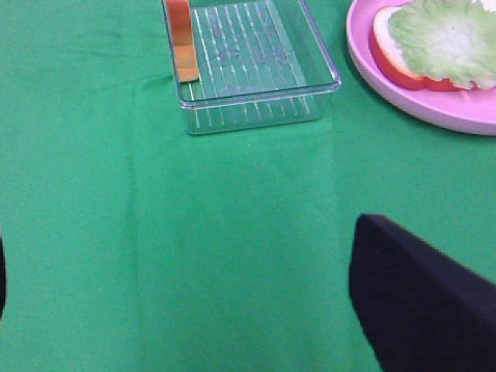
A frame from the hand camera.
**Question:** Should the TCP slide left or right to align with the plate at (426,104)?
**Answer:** right

